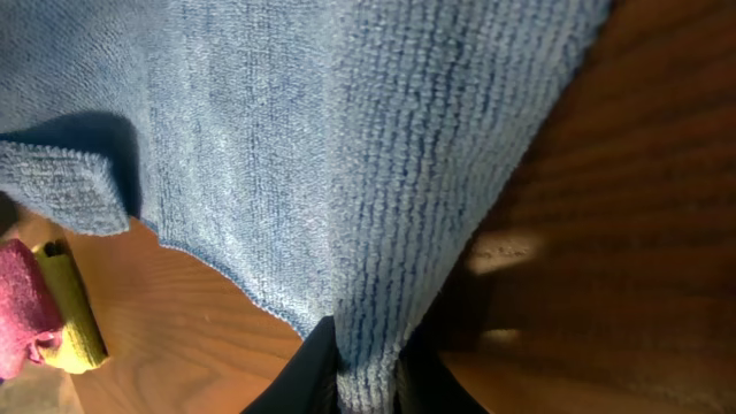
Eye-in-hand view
The point at (270, 73) sits 3.9 inches from the camera.
The point at (633, 386) sits 2.4 inches from the camera.
The point at (464, 146) sits 2.6 inches from the camera.
